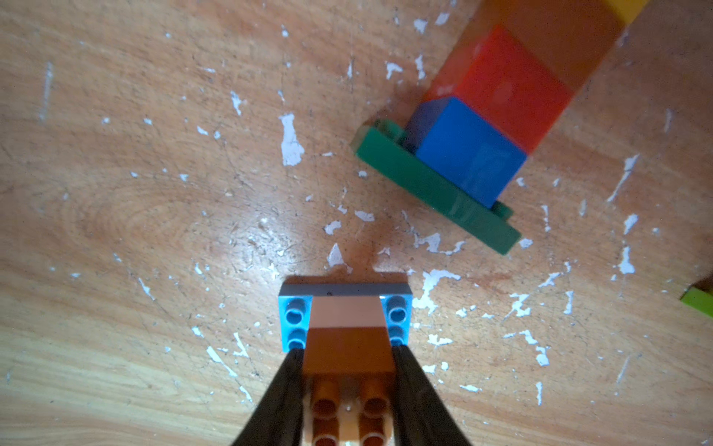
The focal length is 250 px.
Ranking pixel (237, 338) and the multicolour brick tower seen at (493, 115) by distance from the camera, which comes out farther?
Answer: pixel (237, 338)
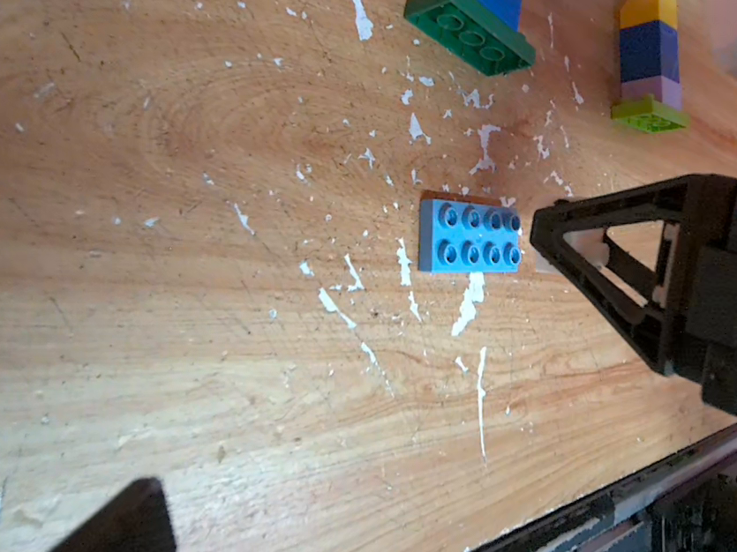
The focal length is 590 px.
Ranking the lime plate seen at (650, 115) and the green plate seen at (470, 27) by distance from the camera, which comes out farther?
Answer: lime plate
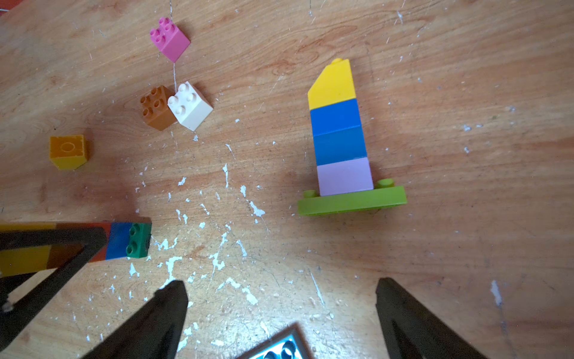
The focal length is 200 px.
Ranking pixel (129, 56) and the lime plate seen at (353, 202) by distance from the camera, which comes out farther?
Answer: pixel (129, 56)
